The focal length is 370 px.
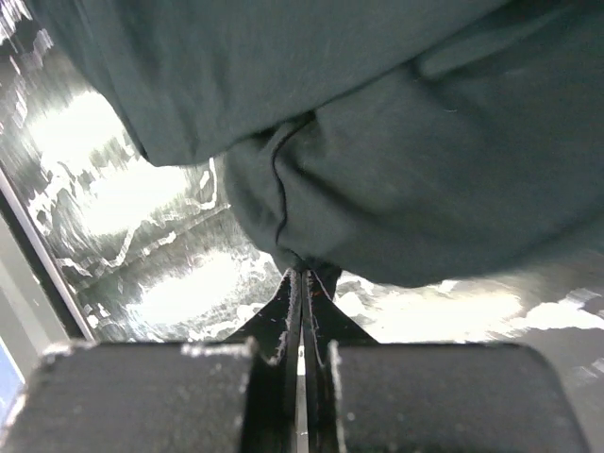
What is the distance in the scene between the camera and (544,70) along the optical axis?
14.8 cm

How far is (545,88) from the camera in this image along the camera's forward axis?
15.0 cm

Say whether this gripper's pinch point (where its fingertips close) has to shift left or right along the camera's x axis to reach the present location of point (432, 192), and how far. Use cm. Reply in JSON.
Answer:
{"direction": "right", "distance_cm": 6.1}

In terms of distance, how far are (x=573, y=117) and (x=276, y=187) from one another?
0.448 ft

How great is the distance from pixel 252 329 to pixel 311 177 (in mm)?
121

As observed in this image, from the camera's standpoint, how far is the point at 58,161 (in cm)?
30.5

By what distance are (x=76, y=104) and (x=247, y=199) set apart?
0.17m

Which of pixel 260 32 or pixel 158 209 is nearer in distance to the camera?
pixel 260 32

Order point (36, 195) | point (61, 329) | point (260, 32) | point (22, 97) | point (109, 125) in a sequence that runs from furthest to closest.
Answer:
point (61, 329) > point (36, 195) > point (22, 97) > point (109, 125) > point (260, 32)

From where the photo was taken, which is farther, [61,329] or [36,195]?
[61,329]

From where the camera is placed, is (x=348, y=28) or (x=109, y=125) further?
(x=109, y=125)

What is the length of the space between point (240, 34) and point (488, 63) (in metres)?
0.12

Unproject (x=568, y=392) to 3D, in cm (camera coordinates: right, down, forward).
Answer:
(13.5, 8.3, 18.8)

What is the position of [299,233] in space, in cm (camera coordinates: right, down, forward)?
(-0.3, 0.2, 20.1)

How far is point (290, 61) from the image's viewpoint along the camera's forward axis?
17.7 centimetres

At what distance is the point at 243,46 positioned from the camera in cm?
18.4

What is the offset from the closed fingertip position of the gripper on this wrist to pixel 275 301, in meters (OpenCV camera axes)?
(-0.007, 0.001, -0.041)

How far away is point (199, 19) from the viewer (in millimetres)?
186

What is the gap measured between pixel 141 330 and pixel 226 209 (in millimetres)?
153

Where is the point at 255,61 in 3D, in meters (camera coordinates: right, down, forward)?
(-0.025, -0.084, 0.184)

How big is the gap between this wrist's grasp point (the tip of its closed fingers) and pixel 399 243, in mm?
61

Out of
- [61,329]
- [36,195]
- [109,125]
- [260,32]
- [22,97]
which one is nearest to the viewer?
[260,32]

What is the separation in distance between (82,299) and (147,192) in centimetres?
14.8

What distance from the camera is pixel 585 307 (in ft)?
0.57

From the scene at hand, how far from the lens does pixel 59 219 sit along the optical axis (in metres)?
0.32

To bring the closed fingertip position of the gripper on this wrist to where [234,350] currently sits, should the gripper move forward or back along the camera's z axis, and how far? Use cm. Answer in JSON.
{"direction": "back", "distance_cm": 11.4}

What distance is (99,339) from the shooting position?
347mm
